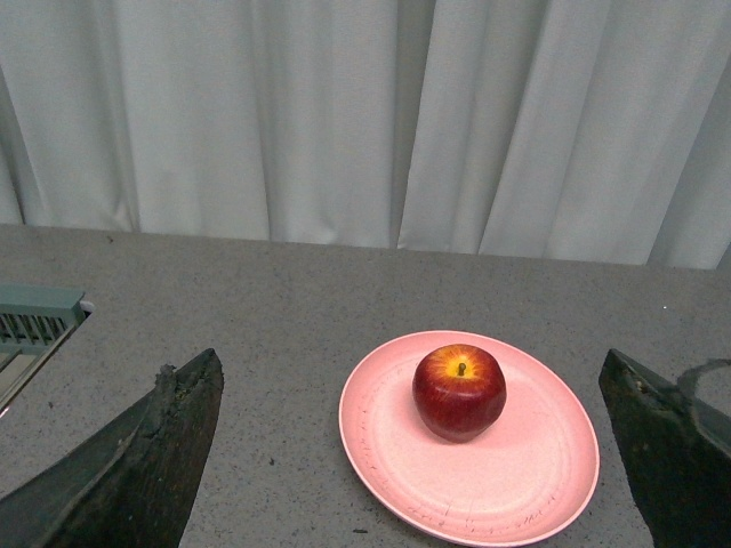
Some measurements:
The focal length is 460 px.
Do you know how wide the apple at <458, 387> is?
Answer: ~7.9cm
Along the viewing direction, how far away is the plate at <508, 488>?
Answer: ~37.2cm
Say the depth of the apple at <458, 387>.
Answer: ~37.3cm
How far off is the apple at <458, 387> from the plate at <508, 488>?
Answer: ~9.3cm
